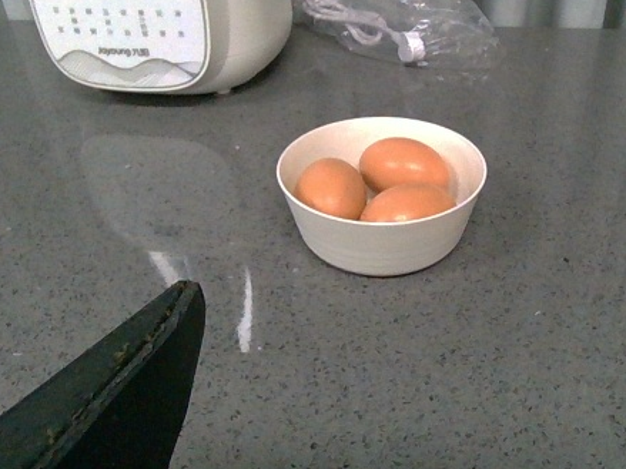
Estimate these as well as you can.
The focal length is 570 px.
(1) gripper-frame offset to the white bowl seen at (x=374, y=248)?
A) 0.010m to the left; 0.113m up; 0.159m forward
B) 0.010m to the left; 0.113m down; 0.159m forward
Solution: B
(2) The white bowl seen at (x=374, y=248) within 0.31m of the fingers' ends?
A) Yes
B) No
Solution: A
